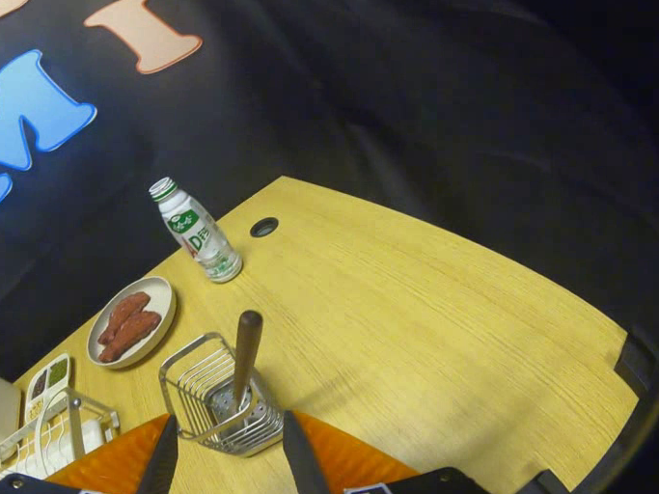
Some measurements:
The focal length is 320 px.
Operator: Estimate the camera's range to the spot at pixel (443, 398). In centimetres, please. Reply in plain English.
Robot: The distance between the camera and the spot at pixel (443, 398) comes out to 22.4 cm.
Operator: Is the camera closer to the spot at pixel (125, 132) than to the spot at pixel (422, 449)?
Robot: No.
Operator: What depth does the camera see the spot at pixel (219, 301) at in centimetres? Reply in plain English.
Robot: The range from the camera to the spot at pixel (219, 301) is 41.5 cm.
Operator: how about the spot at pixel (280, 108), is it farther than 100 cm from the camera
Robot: No.
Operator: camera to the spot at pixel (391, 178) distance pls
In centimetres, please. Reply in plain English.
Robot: Relative to the camera, the spot at pixel (391, 178) sits at a depth of 75.0 cm.
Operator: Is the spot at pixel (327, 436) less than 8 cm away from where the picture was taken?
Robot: No.
